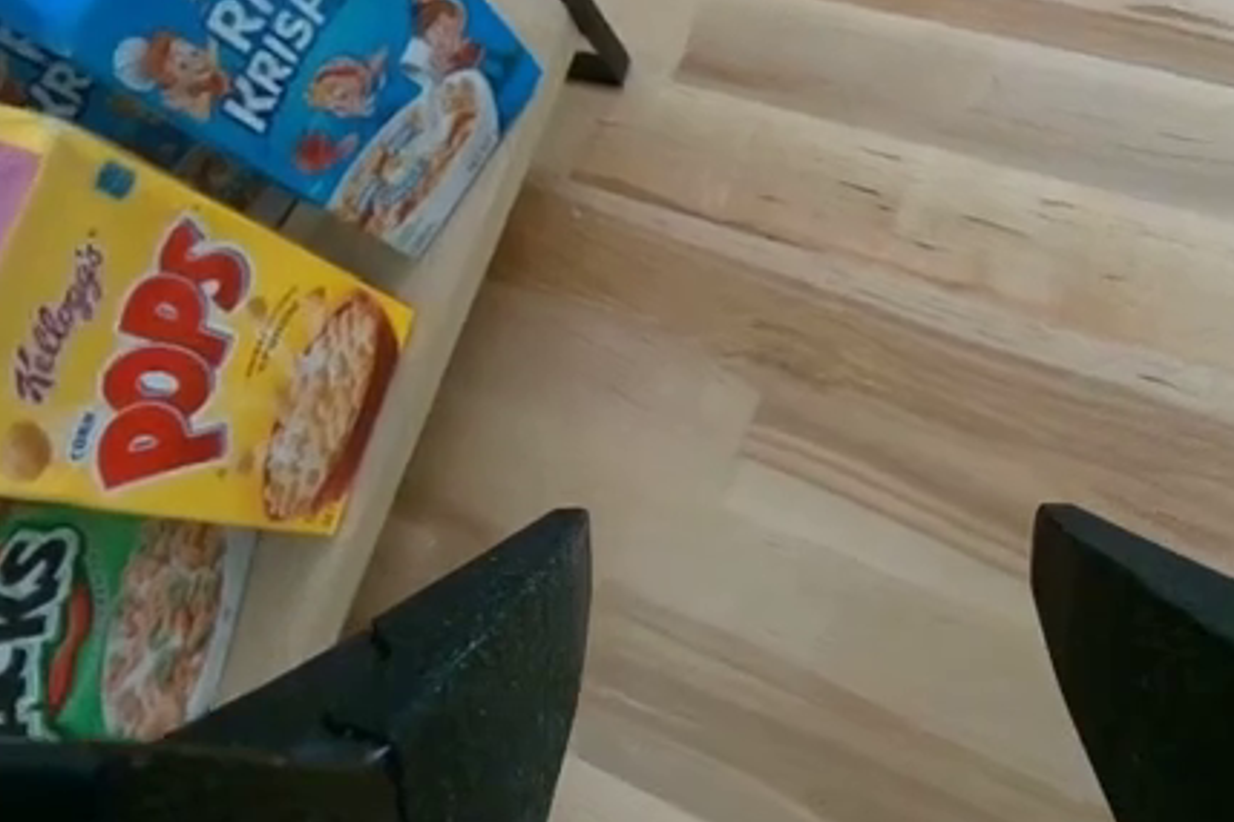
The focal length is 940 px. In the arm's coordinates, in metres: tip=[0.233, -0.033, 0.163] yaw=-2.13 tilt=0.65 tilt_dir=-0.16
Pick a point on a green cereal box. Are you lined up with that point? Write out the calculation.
Green cereal box: pixel (4, 622)
Going straight down, the gripper lands at: (939, 580)
Offset right in the picture ≈ -0.192 m
Offset up in the picture ≈ -0.013 m
Picture right, in the arm's axes = (cos(yaw), sin(yaw)) = (cos(-2.13), sin(-2.13)) = (-0.531, -0.848)
Picture up, in the arm's axes = (-sin(yaw), cos(yaw)) = (0.848, -0.531)
Move = offset right · picture right + offset up · picture up = -0.192 · (-0.531, -0.848) + (-0.013) · (0.848, -0.531) = (0.091, 0.170) m
Target = tip + move = (0.233, -0.033) + (0.091, 0.170) = (0.324, 0.137) m
Distance to move = √(0.091² + 0.170²) = 0.193 m
Lined up (within 0.02 m)? 0.193 ≥ 0.02, so no
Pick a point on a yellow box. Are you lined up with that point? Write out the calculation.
Yellow box: pixel (87, 349)
Going straight down, the gripper lands at: (939, 580)
Offset right in the picture ≈ -0.157 m
Offset up in the picture ≈ 0.042 m
Picture right, in the arm's axes = (cos(yaw), sin(yaw)) = (cos(-2.13), sin(-2.13)) = (-0.531, -0.848)
Picture up, in the arm's axes = (-sin(yaw), cos(yaw)) = (0.848, -0.531)
Move = offset right · picture right + offset up · picture up = -0.157 · (-0.531, -0.848) + 0.042 · (0.848, -0.531) = (0.119, 0.111) m
Target = tip + move = (0.233, -0.033) + (0.119, 0.111) = (0.352, 0.078) m
Distance to move = √(0.119² + 0.111²) = 0.163 m
Lined up (within 0.02 m)? 0.163 ≥ 0.02, so no
